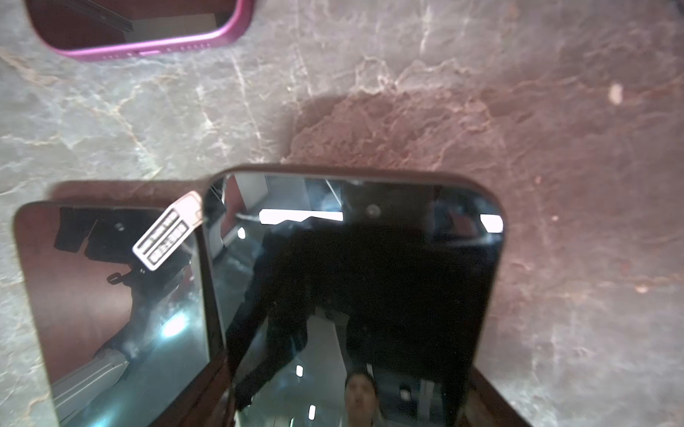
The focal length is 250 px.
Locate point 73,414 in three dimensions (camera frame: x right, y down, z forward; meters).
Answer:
(-0.115, 0.081, 0.105)

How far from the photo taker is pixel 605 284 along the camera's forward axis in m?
0.094

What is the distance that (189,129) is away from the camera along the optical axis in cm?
8.7

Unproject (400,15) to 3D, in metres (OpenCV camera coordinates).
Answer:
(0.018, -0.059, 0.079)

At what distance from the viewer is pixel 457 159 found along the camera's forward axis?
0.087 meters

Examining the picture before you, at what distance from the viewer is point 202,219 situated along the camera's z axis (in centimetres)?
8.5

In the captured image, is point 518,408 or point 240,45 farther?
point 518,408

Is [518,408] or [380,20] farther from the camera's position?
[518,408]

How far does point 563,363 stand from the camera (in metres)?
0.100

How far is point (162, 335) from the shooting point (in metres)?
0.095

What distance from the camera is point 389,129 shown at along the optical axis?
0.086 m

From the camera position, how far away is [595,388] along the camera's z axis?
0.333 feet

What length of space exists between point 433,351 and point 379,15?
0.099 meters

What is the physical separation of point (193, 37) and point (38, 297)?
0.114 m

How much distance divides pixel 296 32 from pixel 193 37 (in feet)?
0.105

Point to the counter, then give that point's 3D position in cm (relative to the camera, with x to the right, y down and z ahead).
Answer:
(561, 147), at (7.2, -2.1, 8.5)

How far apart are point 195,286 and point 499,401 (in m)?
0.098
